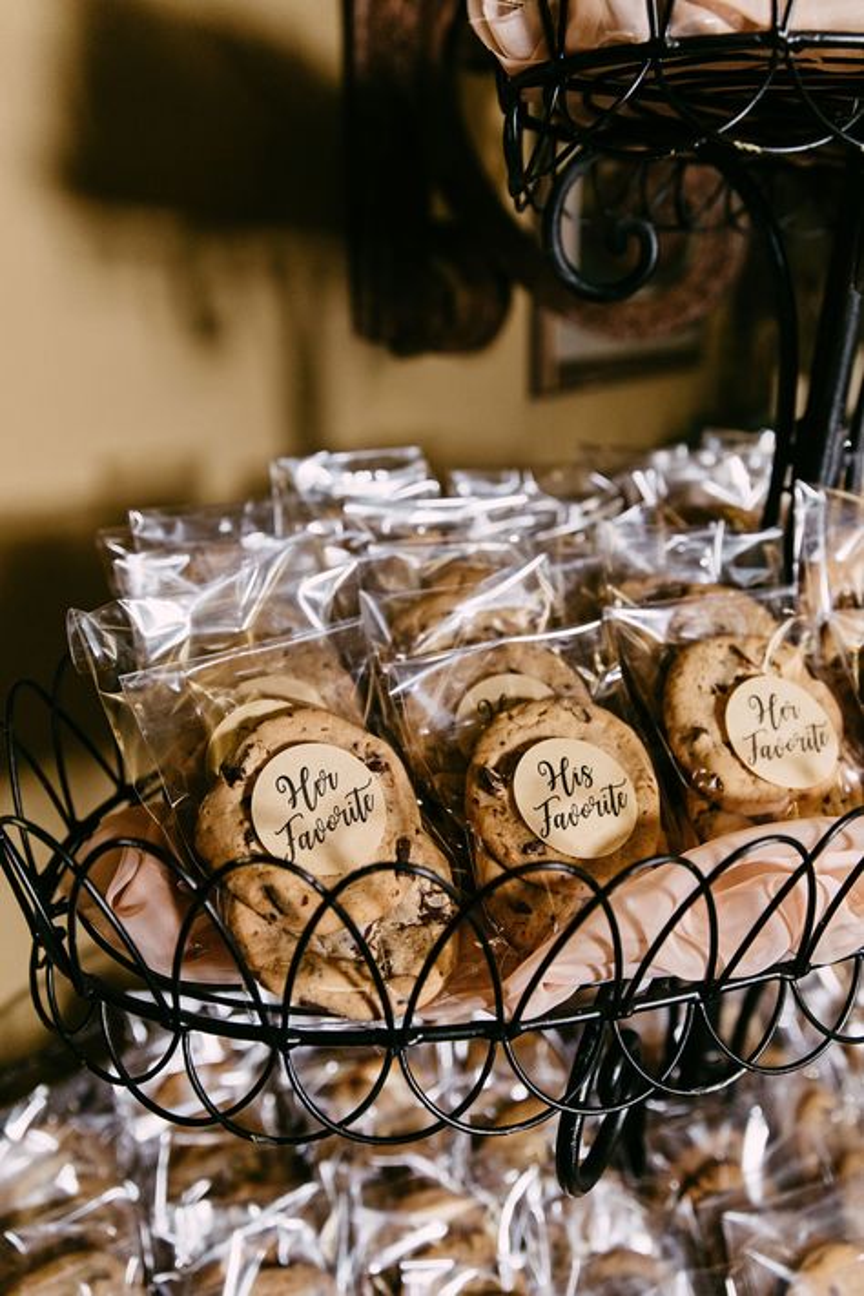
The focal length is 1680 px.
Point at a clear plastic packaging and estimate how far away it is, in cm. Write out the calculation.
Location: (299, 822)
Edge pixels: (212, 658), (401, 1005)
Apparent span = sqrt((401 - 212)**2 + (1005 - 658)**2) = 395 px
Physical span ~ 13.2 cm
Distance = focal length * physical span / apparent span = 1680 * 13.2 / 395 = 56.1 cm
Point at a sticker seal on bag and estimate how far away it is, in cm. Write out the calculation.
Location: (319, 810)
Edge pixels: (261, 771), (378, 850)
Apparent span = sqrt((378 - 261)**2 + (850 - 771)**2) = 141 px
Physical span ~ 4.7 cm
Distance = focal length * physical span / apparent span = 1680 * 4.7 / 141 = 56.0 cm
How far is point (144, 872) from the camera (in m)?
0.578
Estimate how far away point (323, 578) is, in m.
0.680
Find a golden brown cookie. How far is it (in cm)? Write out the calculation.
Location: (245, 839)
Edge pixels: (195, 844), (414, 799)
Apparent span = sqrt((414 - 195)**2 + (844 - 799)**2) = 224 px
Physical span ~ 7.5 cm
Distance = focal length * physical span / apparent span = 1680 * 7.5 / 224 = 56.2 cm
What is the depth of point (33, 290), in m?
0.696
